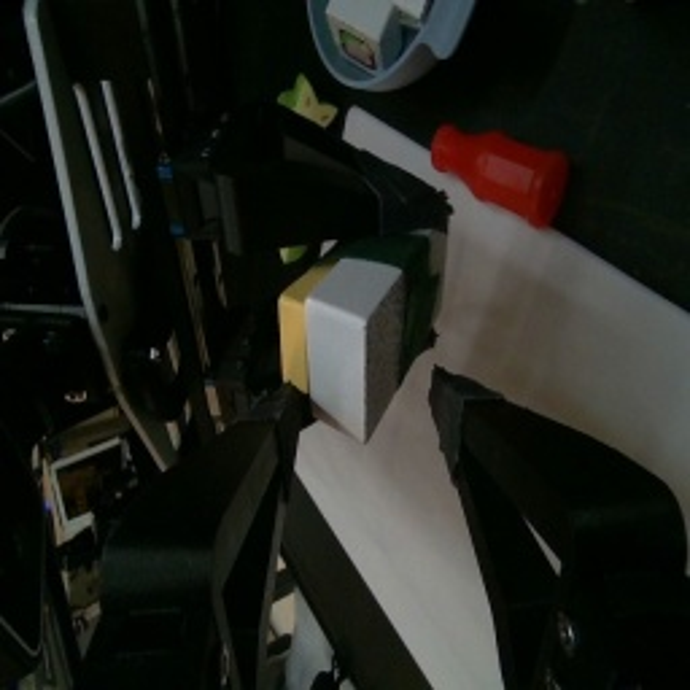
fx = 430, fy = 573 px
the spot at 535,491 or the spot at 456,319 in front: The spot at 535,491
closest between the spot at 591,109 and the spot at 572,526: The spot at 572,526
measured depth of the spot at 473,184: 237 mm
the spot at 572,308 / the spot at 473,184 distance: 74 mm
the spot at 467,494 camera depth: 122 mm
